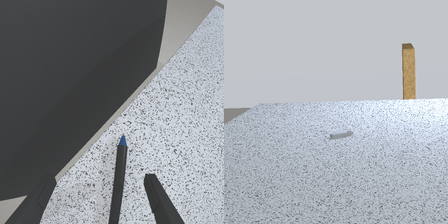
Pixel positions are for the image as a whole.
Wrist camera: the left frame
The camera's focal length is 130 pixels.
Query: Give me the in-plane correction for aiming the gripper at the marker. Tell me briefly.
Result: It needs 0.020 m right and 0.016 m down.
Query: How far should the end effector advance along its axis to be level with the marker? Tell me briefly.
Result: Roughly 0.013 m.
